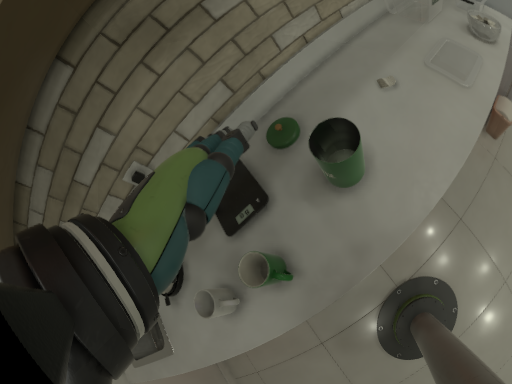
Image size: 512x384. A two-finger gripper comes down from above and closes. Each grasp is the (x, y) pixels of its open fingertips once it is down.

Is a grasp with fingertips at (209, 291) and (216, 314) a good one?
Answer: No

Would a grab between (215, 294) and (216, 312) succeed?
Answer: No

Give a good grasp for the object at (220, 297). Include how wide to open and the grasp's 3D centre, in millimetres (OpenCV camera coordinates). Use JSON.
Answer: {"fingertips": [[208, 287], [218, 318]], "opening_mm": 90, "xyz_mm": [-112, 288, 459]}

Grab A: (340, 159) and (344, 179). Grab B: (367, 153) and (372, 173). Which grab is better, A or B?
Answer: A

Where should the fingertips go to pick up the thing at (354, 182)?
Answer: [[344, 156], [371, 158]]

